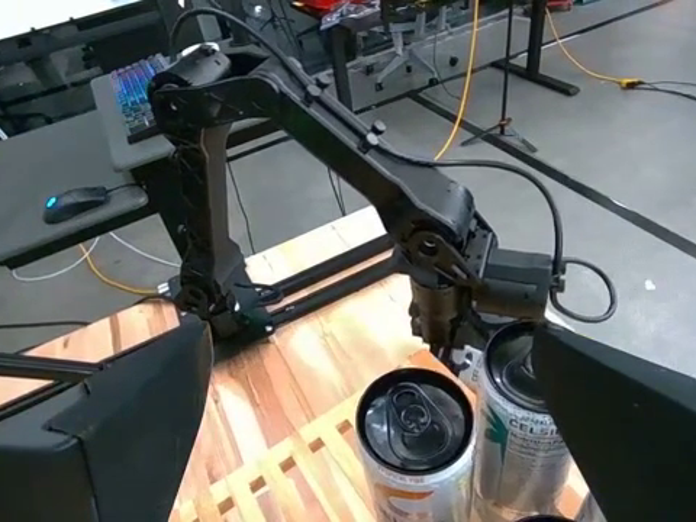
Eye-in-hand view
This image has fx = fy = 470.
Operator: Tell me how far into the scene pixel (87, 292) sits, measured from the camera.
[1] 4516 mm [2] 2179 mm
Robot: 2
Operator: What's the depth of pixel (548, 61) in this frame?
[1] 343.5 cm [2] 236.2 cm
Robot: 1
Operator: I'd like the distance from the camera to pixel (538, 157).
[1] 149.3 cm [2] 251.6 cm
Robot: 2
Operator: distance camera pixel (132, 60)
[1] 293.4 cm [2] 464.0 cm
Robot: 1
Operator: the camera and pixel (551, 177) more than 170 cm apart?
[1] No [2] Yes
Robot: 2
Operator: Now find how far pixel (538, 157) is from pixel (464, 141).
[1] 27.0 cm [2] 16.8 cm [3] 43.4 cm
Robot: 3
